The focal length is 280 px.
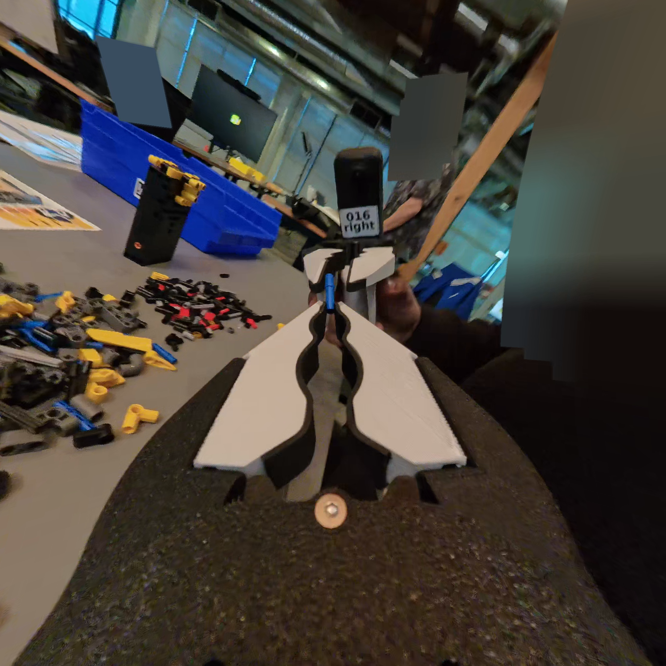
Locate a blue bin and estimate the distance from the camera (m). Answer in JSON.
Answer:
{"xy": [216, 216], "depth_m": 0.428}

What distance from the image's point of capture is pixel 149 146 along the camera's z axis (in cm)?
42.1

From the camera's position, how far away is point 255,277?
49.4 centimetres

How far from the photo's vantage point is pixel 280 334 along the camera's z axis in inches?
4.24

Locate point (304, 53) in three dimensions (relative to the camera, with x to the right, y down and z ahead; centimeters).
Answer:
(-44.7, -436.7, 436.1)

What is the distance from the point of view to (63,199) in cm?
35.5

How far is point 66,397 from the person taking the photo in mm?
153

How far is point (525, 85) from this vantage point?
2280 millimetres

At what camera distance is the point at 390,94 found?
4310 mm

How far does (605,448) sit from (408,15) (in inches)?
191.66

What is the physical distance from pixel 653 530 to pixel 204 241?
53.2 cm

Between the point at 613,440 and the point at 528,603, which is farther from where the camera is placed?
the point at 613,440

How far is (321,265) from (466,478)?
0.150 meters

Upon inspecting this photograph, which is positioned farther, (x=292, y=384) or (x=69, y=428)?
(x=69, y=428)

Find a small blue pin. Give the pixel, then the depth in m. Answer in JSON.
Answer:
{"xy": [329, 292], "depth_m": 0.149}

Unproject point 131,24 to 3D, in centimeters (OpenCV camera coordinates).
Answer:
(-360.9, -552.0, 499.9)

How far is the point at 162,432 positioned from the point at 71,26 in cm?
290.9

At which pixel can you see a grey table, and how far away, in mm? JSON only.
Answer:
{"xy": [54, 504], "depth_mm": 119}

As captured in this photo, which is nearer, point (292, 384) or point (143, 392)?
point (292, 384)

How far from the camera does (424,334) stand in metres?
0.330
